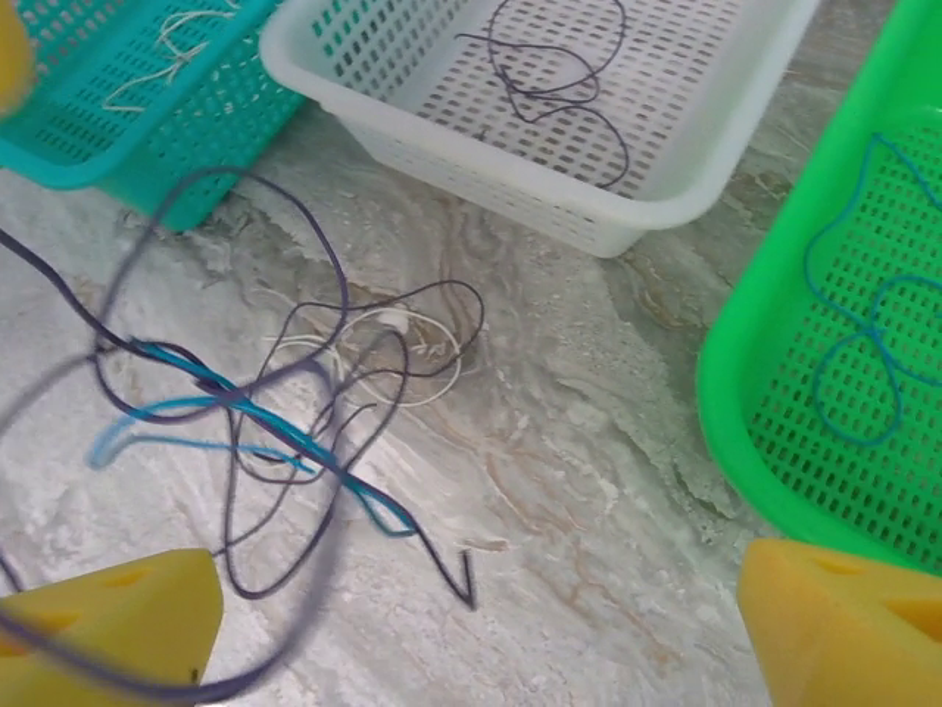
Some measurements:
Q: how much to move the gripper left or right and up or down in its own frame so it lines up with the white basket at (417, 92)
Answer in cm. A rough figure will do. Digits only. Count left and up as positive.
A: (4, 7)
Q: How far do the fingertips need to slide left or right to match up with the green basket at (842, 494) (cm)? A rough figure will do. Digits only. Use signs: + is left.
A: -20
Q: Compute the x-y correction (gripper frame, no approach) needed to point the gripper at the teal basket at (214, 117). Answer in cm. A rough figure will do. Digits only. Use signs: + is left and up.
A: (15, 5)
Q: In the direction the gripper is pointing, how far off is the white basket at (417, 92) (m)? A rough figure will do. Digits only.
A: 0.39
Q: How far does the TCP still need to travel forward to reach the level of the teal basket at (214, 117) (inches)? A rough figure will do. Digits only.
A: 12
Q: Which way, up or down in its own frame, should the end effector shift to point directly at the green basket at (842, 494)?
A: down
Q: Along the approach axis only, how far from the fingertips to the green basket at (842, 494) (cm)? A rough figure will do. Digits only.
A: 17
